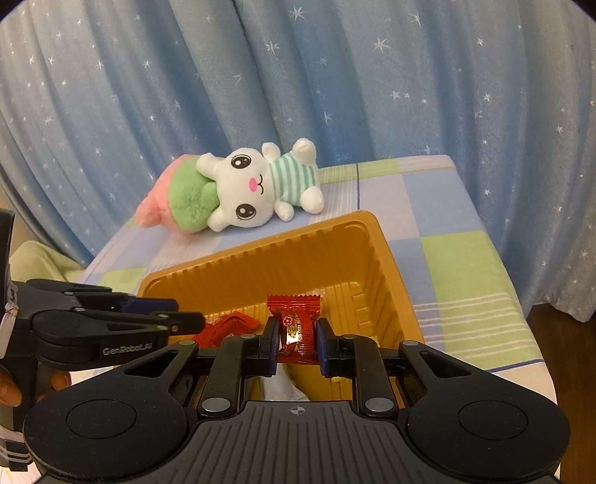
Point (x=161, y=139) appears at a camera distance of 24 inches.
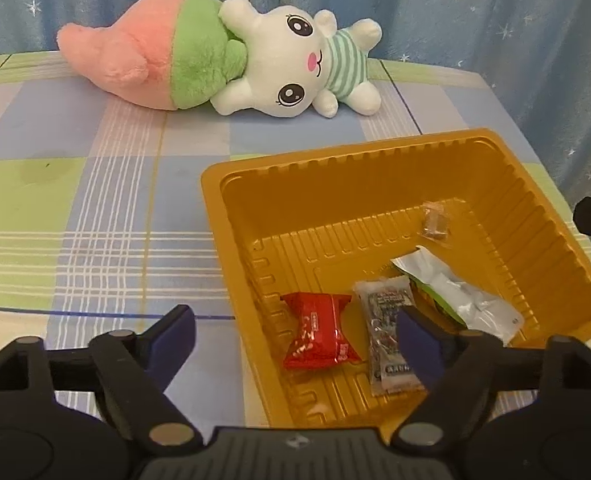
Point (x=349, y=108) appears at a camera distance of 19 inches.
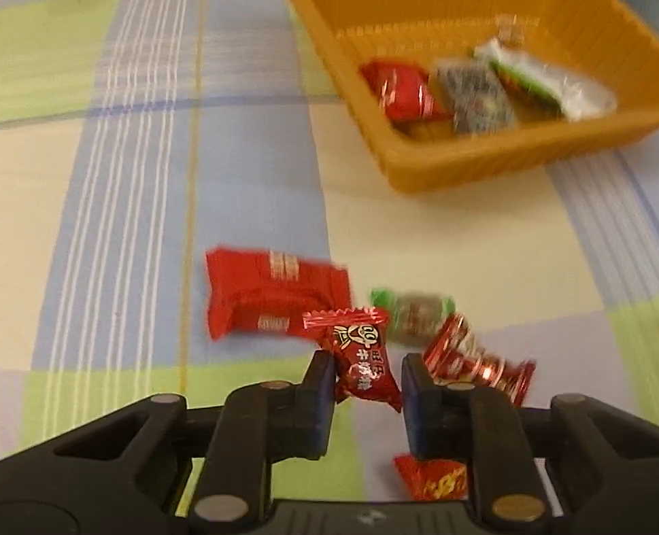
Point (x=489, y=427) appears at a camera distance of 3 inches.
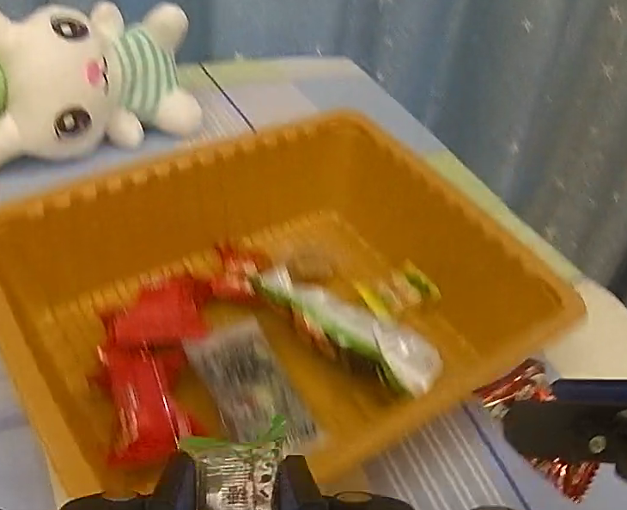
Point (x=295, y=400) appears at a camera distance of 12 inches.
